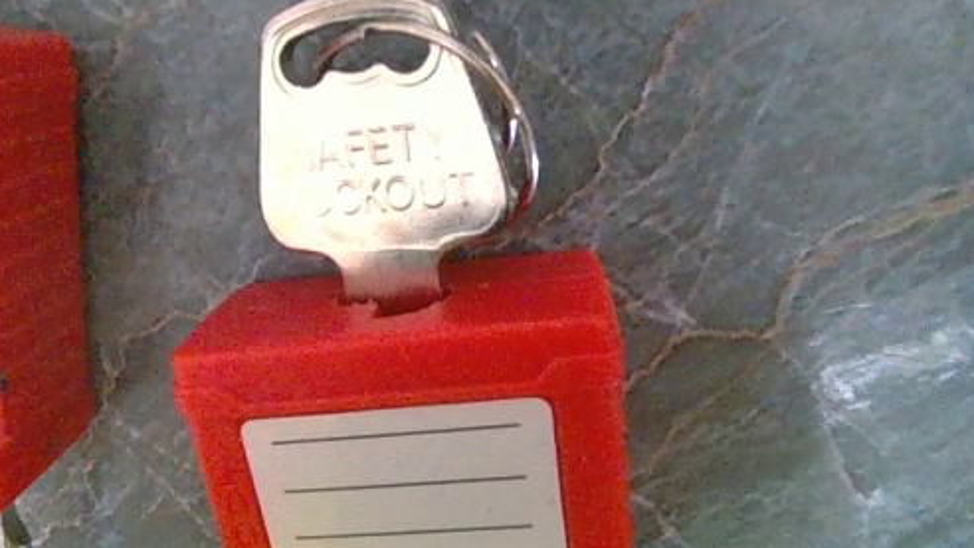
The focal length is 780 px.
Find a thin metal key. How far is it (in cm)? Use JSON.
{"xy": [385, 175], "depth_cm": 6.9}
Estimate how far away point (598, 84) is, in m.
0.073
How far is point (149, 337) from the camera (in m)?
0.089
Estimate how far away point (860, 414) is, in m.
0.081
